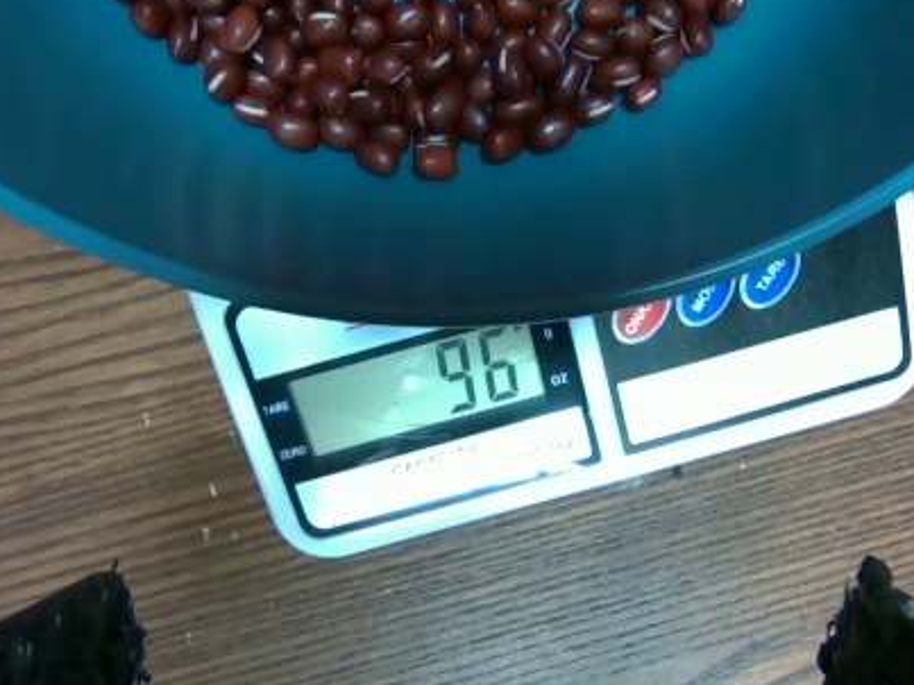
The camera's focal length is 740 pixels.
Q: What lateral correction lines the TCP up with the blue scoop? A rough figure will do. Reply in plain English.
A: 5cm to the right, roughly.
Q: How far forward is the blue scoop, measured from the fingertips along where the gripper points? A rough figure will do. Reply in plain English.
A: About 3cm.
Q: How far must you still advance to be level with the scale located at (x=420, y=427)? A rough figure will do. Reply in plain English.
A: Around 7cm to go.
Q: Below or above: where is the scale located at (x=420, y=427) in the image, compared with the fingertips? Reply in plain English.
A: In the image, the scale located at (x=420, y=427) is above the fingertips.
